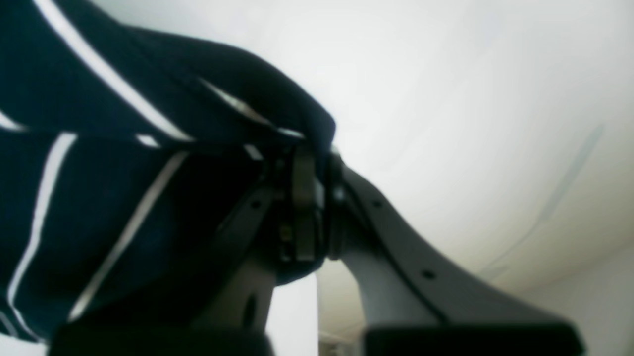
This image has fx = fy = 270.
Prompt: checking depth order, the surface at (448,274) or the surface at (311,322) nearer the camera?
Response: the surface at (448,274)

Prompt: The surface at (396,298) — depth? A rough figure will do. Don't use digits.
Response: six centimetres

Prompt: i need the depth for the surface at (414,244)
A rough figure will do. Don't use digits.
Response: seven centimetres

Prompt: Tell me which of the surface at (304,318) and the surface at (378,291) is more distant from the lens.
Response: the surface at (304,318)

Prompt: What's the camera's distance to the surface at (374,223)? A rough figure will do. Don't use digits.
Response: eight centimetres

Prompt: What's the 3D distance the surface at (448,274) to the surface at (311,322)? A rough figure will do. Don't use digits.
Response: sixty-eight centimetres

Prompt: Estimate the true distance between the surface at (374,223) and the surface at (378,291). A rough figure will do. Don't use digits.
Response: two centimetres

